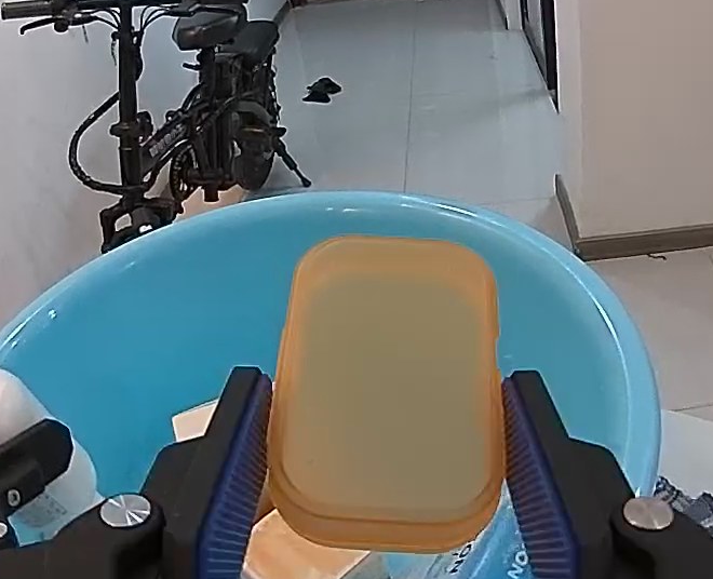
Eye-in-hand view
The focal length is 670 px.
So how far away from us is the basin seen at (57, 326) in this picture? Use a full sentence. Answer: The camera is separated from the basin seen at (57, 326) by 0.321m.
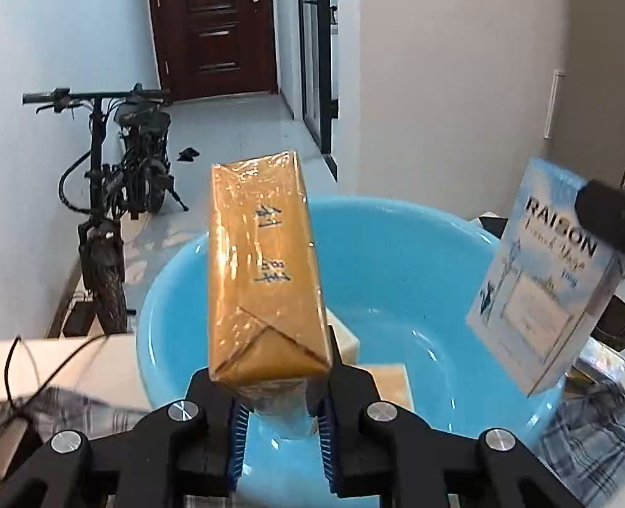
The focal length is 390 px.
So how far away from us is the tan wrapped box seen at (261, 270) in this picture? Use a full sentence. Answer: The camera is separated from the tan wrapped box seen at (261, 270) by 0.071m.
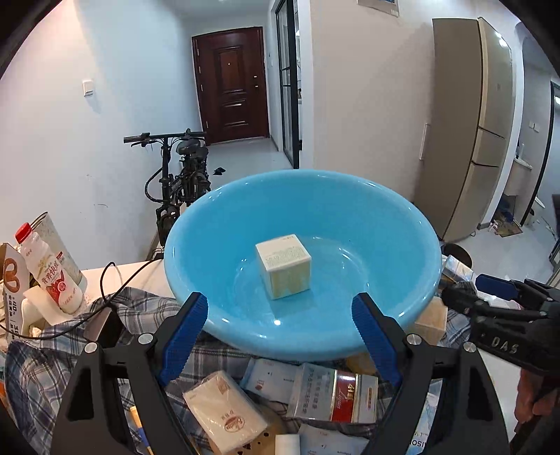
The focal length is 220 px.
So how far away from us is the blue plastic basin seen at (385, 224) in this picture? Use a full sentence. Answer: The camera is separated from the blue plastic basin seen at (385, 224) by 0.275m.
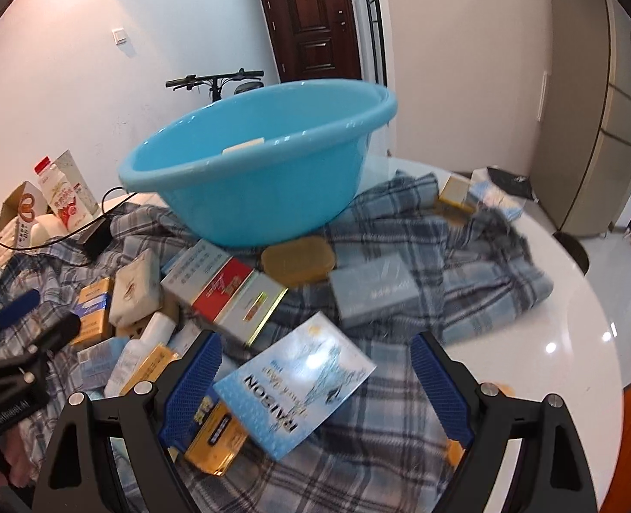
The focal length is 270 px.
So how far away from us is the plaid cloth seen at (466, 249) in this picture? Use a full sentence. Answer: The camera is separated from the plaid cloth seen at (466, 249) by 0.224m.
